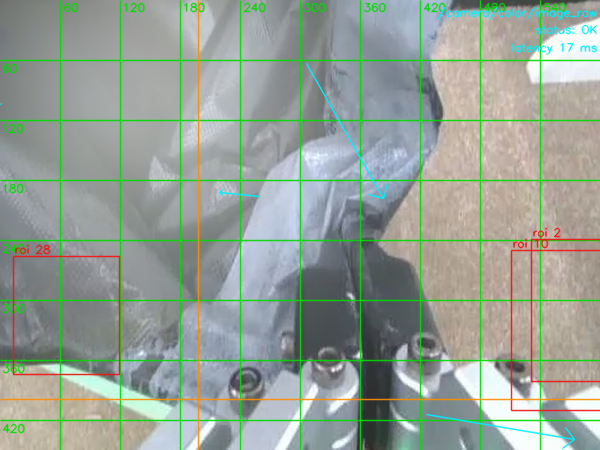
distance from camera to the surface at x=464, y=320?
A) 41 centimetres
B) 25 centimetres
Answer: A
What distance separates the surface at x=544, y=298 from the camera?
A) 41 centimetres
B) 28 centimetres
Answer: A
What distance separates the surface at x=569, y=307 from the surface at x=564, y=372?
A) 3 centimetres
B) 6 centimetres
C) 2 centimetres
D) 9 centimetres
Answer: B
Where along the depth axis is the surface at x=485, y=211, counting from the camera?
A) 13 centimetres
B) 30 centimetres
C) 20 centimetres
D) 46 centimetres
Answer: D
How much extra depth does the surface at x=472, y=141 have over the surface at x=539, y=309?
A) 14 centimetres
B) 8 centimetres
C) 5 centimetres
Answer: B
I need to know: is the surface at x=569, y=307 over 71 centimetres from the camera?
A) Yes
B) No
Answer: B
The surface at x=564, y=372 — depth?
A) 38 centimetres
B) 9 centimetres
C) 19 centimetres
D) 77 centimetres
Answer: A
